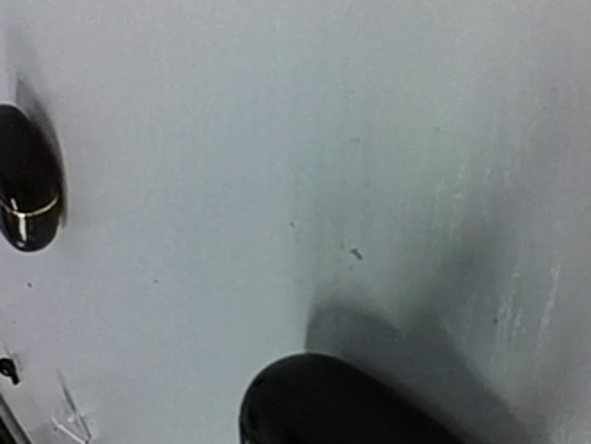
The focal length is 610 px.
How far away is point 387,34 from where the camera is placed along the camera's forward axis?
3.15 inches

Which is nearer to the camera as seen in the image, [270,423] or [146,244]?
[270,423]

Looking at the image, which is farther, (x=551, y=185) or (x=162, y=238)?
(x=162, y=238)

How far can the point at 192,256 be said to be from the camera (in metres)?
0.145

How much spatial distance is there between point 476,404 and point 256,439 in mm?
40

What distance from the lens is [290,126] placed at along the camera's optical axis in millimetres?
102

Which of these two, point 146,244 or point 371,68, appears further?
point 146,244

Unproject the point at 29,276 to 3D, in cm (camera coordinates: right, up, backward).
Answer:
(-14.2, -2.6, -30.5)

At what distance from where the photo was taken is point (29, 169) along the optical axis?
196 mm

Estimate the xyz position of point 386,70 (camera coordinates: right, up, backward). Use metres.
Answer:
(0.012, 0.021, -0.082)

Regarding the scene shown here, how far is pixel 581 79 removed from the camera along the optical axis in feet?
0.199

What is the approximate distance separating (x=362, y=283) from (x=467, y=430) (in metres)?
0.030

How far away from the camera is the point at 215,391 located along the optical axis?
0.530 ft

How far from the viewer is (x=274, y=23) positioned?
9.7 cm

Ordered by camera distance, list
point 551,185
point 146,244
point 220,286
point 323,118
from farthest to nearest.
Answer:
point 146,244
point 220,286
point 323,118
point 551,185

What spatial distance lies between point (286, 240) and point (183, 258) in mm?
44

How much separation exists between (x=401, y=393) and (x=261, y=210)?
43 mm

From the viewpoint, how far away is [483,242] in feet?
0.257

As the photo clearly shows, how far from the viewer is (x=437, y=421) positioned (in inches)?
3.79

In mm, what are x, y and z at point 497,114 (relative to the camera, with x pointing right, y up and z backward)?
(24, 13, -71)

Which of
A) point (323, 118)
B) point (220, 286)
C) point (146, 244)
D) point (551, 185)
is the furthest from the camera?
point (146, 244)

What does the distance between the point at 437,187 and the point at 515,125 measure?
0.63 inches

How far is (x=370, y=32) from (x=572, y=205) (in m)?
0.037
